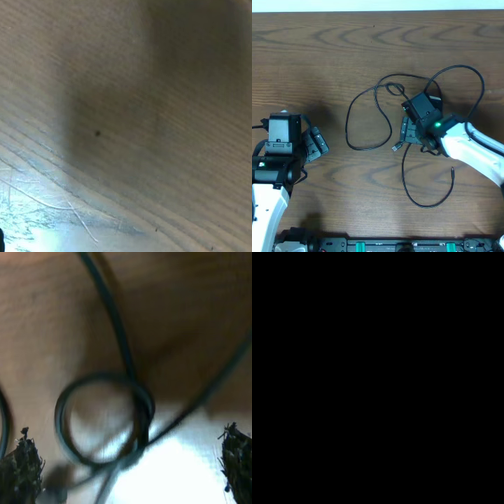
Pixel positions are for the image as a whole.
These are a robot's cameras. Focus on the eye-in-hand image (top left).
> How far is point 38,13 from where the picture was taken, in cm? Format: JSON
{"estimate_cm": 20.5}
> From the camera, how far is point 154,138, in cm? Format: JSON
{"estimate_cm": 21.1}
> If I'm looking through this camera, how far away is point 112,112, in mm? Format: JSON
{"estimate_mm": 208}
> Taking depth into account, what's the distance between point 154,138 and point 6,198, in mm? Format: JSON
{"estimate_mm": 107}
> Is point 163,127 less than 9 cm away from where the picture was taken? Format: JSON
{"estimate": false}
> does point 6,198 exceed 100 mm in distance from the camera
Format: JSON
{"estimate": true}
